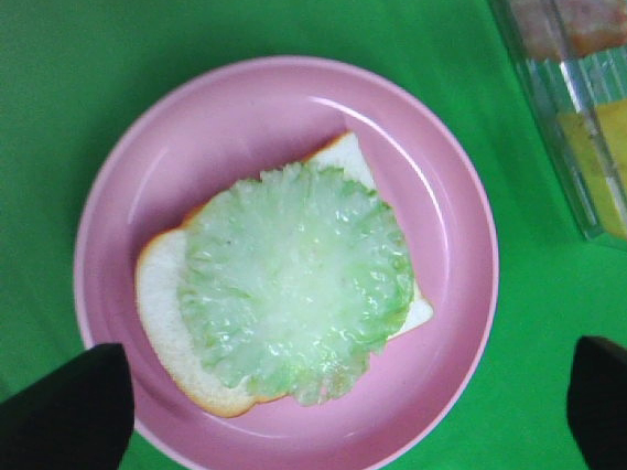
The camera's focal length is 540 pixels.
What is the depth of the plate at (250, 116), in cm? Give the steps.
Actual span ≈ 21.1 cm
Opposite edges: (177, 89), (400, 453)
Span in pixels = √((400 − 177)² + (453 − 89)²) = 427 px
Depth = focal length × actual span ÷ span in pixels = 540 × 21.1 ÷ 427 = 26.7 cm
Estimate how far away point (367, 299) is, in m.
0.277
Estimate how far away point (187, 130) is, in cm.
25.8
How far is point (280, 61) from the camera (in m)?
0.251
